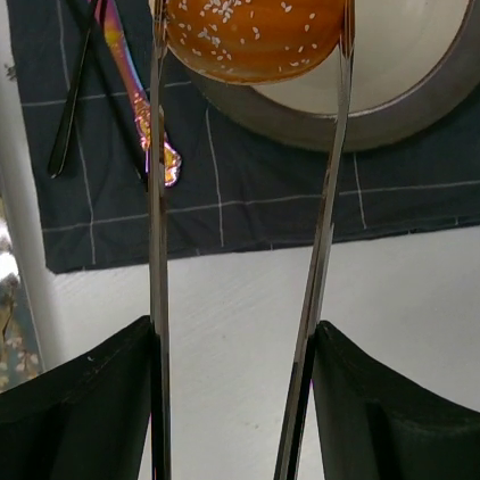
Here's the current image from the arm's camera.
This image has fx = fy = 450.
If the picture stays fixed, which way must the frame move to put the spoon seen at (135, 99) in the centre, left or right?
Left
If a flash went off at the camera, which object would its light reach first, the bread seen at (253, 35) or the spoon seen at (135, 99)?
The bread
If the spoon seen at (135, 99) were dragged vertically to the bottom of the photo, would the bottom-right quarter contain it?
No
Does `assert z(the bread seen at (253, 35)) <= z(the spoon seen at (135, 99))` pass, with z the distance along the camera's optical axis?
Yes
